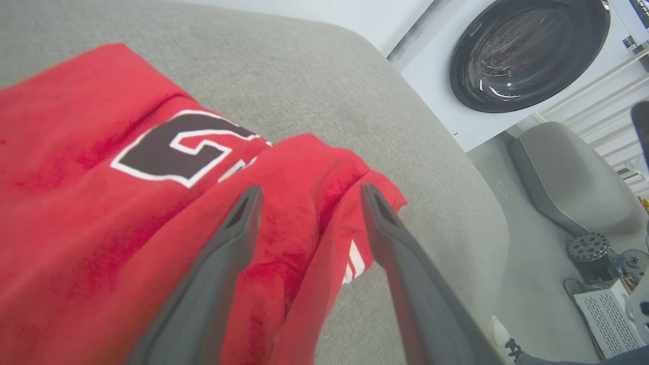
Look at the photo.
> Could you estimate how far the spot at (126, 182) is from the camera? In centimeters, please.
The camera is 10.1 cm from the spot at (126, 182).
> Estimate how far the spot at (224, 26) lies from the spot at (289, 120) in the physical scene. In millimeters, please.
About 146 mm, straight-line.
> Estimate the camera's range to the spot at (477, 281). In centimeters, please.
The camera is 28.0 cm from the spot at (477, 281).
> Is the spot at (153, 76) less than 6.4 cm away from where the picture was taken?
No
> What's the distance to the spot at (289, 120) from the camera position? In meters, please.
The camera is 0.235 m from the spot at (289, 120).
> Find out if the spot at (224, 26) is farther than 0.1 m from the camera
Yes
